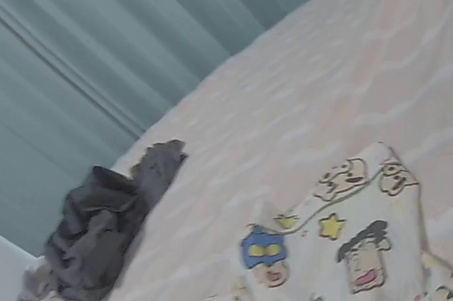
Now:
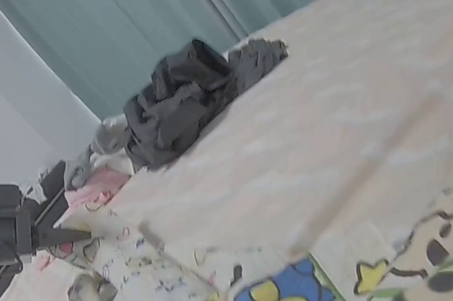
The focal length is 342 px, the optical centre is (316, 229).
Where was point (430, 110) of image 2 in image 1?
[332, 216]
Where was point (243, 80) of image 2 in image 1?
[151, 194]
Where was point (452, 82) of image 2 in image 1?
[345, 178]
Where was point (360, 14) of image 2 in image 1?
[244, 98]
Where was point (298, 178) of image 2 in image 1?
out of view
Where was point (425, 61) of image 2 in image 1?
[316, 154]
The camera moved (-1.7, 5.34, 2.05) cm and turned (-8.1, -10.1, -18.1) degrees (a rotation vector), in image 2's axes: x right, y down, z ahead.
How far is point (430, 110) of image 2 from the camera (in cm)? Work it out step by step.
Match in image 1: (332, 216)
Lens distortion: too large to triangulate
Estimated depth ≈ 24.2 cm
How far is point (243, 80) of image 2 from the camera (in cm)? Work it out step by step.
Match in image 1: (151, 194)
Lens distortion: too large to triangulate
Estimated depth ≈ 63.9 cm
